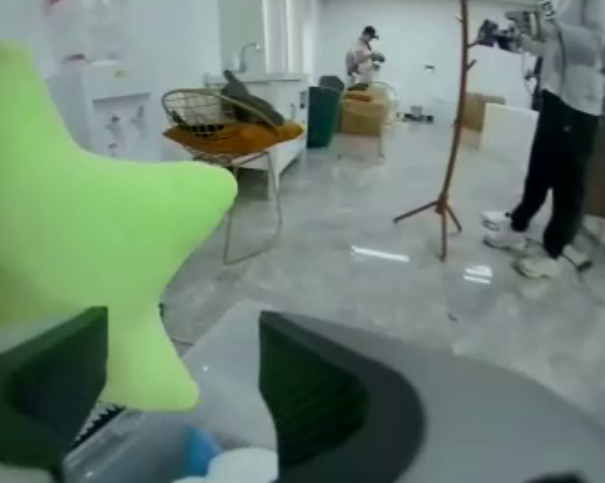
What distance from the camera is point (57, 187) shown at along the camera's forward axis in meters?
0.12

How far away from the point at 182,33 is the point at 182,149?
69.2 cm

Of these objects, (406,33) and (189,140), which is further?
(406,33)

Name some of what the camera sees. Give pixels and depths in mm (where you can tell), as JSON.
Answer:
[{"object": "person", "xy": [567, 82]}, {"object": "green pillow", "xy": [69, 227], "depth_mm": 127}, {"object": "orange wire chair", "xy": [232, 131]}, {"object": "coat stand", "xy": [466, 64]}]

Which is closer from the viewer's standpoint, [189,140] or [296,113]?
[189,140]

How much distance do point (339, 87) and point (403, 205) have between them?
107.21 inches

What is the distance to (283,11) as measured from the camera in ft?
9.47

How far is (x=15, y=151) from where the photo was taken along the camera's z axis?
4.17 inches

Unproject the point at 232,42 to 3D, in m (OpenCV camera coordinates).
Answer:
(-0.453, -1.649, 1.875)

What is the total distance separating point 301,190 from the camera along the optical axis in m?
2.00

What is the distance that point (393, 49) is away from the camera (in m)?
4.87

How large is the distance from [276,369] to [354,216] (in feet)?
5.53

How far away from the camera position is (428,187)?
2269 millimetres

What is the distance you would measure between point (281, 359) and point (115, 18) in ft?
3.28

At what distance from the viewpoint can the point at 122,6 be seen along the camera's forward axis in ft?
1.74

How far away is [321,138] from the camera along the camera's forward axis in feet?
9.95

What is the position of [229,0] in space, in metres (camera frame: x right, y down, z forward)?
(-0.429, -2.002, 1.722)

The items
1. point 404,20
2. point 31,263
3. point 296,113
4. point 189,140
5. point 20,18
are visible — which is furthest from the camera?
point 404,20
